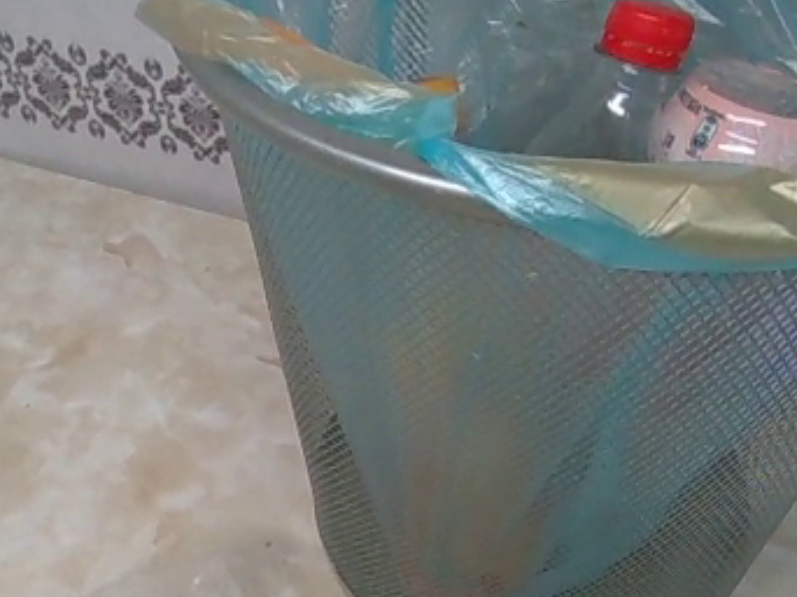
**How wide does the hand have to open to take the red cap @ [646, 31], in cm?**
3.0 cm

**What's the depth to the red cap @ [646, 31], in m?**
0.315 m

